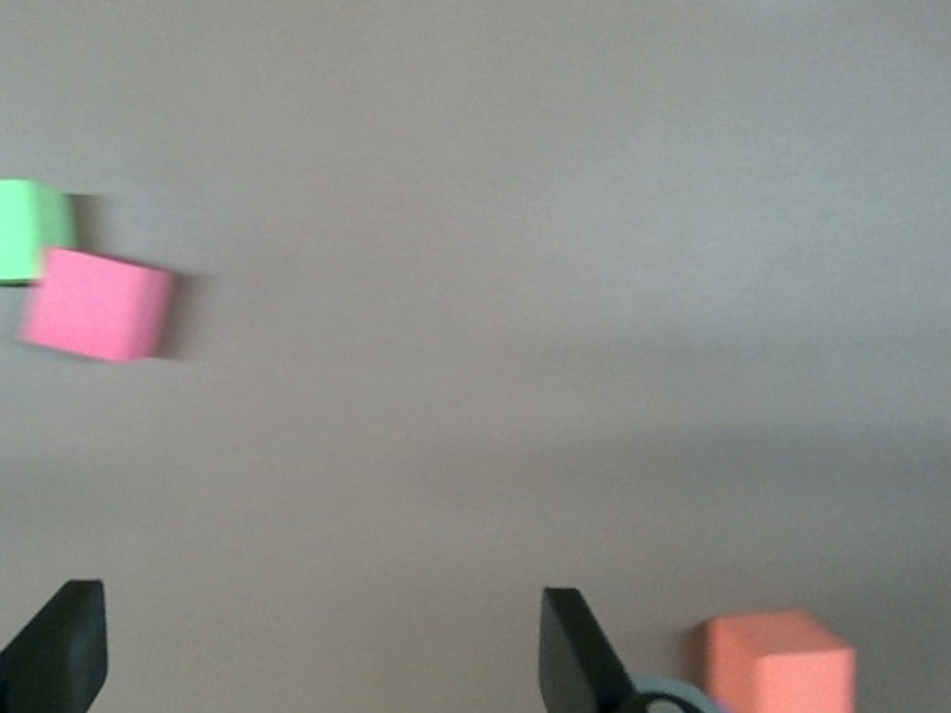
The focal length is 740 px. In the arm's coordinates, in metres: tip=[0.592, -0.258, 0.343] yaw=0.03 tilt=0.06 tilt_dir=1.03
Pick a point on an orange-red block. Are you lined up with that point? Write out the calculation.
Orange-red block: at (780, 673)
Spot straight below the gripper: (341, 416)
Error right in the image ≈ 0.278 m
Error up in the image ≈ -0.166 m
Image right, in the arm's axes = (cos(yaw), sin(yaw)) = (cos(0.03), sin(0.03)) = (1.000, 0.030)
Image up, in the arm's axes = (-sin(yaw), cos(yaw)) = (-0.030, 1.000)
Move = error right × image right + error up × image up = 0.278 × (1.000, 0.030) + (-0.166) × (-0.030, 1.000) = (0.283, -0.158) m
Goal = tip + move = (0.592, -0.258) + (0.283, -0.158) = (0.875, -0.416) m
Distance to move = √(0.283² + (-0.158)²) = 0.324 m
Lined up (within 0.02 m)? 0.324 ≥ 0.02, so no
